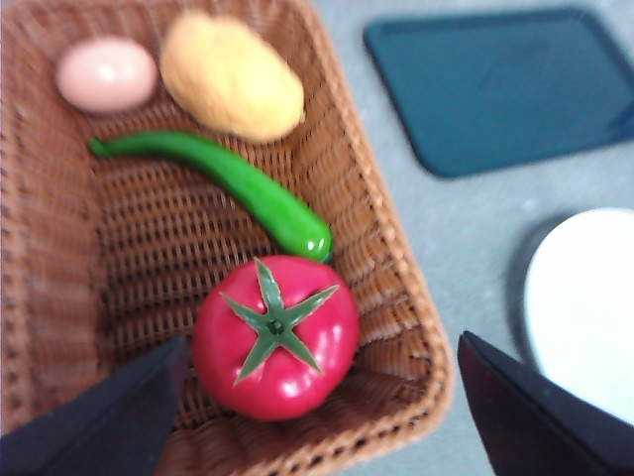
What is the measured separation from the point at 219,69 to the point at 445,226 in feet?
0.62

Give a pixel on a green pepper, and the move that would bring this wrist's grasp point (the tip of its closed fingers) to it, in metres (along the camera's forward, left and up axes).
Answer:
(224, 178), offset (0.148, 0.061, 0.065)

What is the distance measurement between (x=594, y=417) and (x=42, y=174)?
262 mm

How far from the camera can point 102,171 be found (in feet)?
0.93

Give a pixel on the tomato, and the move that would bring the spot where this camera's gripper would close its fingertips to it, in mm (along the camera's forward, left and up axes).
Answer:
(277, 338), offset (75, 22, -14)

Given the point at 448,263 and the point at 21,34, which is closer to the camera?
the point at 21,34

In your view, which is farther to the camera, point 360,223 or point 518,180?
point 518,180

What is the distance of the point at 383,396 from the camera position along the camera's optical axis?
0.23 meters

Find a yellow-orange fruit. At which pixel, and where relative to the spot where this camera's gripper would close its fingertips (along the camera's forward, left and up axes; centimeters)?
(232, 75), offset (14.1, 5.5, 12.5)

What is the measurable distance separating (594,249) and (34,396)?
0.37 metres

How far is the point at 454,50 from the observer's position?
1.332ft

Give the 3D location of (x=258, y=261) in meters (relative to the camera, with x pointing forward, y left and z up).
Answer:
(0.208, 0.031, -0.011)

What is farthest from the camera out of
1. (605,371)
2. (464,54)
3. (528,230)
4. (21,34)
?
(464,54)

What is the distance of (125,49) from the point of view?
27.6 cm

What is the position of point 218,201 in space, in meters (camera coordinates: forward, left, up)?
(0.292, 0.069, 0.024)

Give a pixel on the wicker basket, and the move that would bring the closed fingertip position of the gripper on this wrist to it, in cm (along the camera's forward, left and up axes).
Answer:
(391,249), offset (12.1, -3.6, 2.4)

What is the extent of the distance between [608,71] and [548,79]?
2.99 inches

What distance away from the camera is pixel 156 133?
280 millimetres

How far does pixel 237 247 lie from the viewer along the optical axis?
0.928 ft

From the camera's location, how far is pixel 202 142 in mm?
277

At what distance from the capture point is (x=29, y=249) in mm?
213
